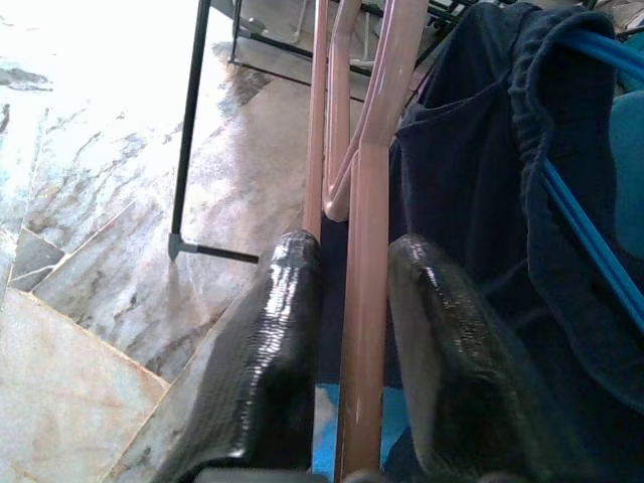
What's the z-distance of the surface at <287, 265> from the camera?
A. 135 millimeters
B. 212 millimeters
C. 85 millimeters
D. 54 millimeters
C

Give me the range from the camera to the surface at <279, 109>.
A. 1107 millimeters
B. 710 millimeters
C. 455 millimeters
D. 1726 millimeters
A

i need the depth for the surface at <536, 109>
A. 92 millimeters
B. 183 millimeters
B

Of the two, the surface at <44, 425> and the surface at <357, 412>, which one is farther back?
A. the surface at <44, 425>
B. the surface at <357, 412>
A

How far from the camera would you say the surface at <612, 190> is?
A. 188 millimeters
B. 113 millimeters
A

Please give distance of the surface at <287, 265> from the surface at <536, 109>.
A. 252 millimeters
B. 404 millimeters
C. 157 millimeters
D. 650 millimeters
C

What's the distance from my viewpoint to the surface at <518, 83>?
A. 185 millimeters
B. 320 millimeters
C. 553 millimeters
A

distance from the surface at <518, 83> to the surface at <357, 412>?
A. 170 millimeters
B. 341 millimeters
A

